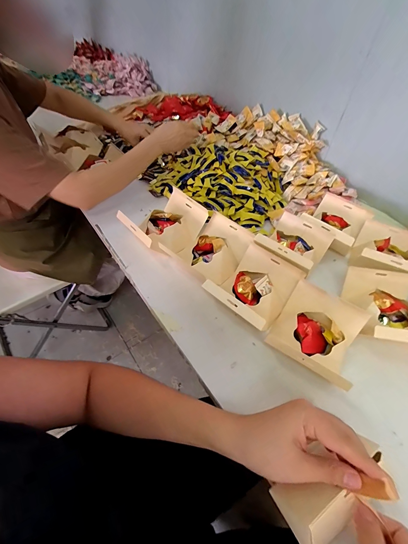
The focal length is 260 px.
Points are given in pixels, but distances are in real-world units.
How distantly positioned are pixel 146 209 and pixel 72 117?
0.50m

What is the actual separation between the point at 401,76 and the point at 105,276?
3.654 feet

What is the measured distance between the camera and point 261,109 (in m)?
0.92

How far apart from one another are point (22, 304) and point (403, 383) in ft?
3.30

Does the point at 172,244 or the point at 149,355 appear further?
the point at 149,355

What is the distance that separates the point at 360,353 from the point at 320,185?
19.35 inches

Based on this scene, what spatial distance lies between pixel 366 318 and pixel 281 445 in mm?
277

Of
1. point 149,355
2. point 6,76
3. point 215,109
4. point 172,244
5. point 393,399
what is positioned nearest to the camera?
point 393,399

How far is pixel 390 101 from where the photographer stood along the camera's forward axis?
0.63 m

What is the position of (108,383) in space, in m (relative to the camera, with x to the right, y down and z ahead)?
(-0.143, 0.168, 0.394)

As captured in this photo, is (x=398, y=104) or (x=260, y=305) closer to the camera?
(x=260, y=305)

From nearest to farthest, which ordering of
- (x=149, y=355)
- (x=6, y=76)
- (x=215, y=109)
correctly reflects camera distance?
(x=6, y=76)
(x=215, y=109)
(x=149, y=355)

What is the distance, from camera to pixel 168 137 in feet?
2.23

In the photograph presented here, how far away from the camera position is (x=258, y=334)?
474 mm

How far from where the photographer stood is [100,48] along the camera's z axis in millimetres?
1762

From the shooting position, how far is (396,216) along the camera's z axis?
2.317ft

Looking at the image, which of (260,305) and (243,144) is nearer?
(260,305)

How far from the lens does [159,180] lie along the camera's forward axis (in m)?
0.77

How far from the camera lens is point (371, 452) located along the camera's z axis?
30.9cm

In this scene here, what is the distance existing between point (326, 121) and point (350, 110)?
0.07m

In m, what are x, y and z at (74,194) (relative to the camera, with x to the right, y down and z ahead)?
(-0.292, -0.175, 0.590)

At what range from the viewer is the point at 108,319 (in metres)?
1.26

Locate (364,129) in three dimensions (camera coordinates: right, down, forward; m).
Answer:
(0.427, -0.379, 0.696)
